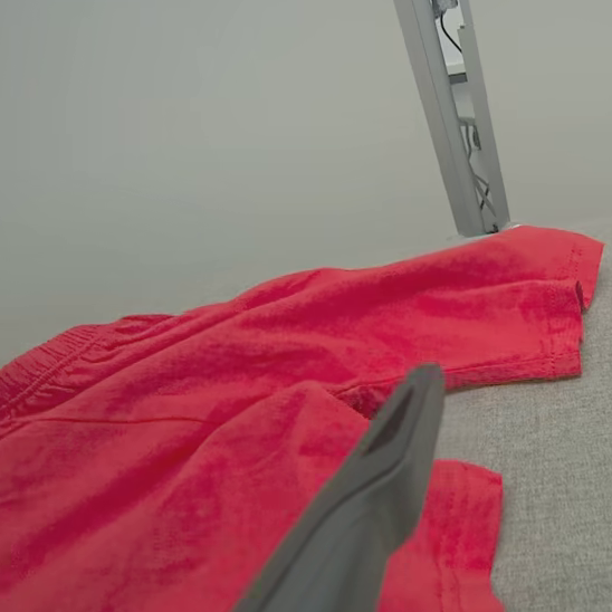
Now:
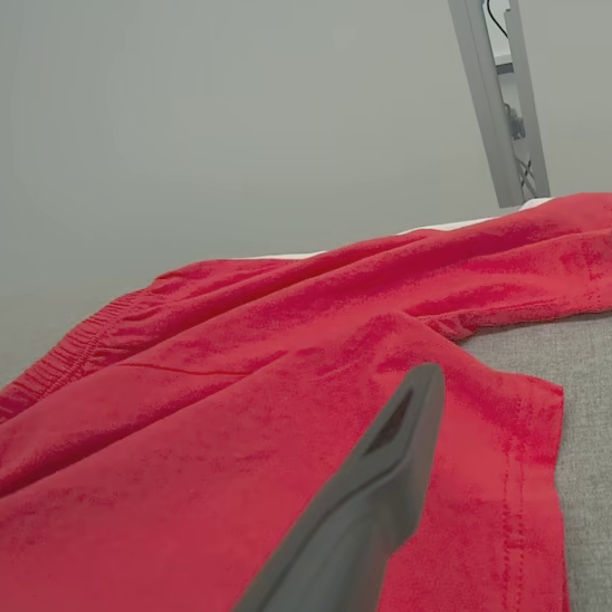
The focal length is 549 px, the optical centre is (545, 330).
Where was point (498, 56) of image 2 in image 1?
[451, 65]
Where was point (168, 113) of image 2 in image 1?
[97, 130]
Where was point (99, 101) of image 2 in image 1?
[22, 117]
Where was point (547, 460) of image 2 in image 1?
[483, 565]
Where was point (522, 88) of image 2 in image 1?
[477, 106]
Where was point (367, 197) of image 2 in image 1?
[316, 218]
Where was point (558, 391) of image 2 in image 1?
[496, 479]
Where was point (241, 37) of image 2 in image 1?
[175, 51]
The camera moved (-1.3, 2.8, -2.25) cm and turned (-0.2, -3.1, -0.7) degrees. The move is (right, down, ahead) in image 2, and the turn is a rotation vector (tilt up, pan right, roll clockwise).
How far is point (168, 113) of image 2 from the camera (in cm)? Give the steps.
In image 1: (97, 130)
Lens distortion: too large to triangulate
Depth by eye ≈ 63.1 cm
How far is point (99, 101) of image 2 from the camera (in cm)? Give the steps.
In image 1: (22, 117)
Lens distortion: too large to triangulate
Depth by eye ≈ 62.0 cm
